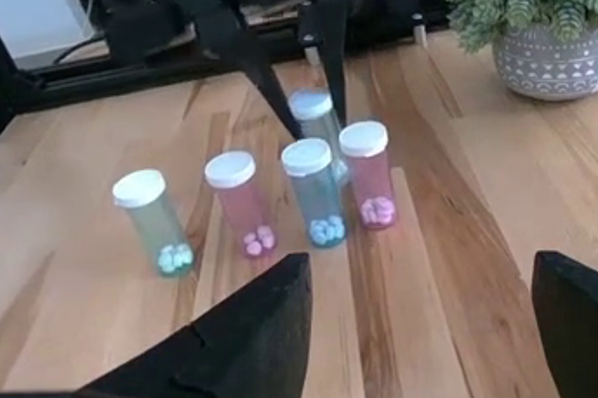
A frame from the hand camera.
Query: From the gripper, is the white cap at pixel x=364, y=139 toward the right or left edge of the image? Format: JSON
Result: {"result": "left"}
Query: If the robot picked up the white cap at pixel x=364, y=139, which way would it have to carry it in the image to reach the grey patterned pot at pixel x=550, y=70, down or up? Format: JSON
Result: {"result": "up"}
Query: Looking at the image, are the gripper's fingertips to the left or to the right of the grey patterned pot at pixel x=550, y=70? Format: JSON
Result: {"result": "left"}
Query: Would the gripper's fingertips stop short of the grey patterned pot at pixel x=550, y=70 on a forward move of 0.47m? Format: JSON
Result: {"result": false}
